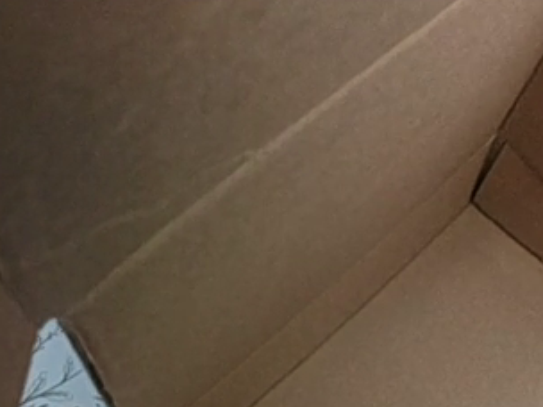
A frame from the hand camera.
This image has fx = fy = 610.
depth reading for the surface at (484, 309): 32.9 centimeters
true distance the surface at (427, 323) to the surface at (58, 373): 20.9 centimeters
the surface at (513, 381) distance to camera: 30.9 centimeters
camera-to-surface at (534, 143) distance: 30.1 centimeters
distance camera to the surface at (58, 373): 31.9 centimeters
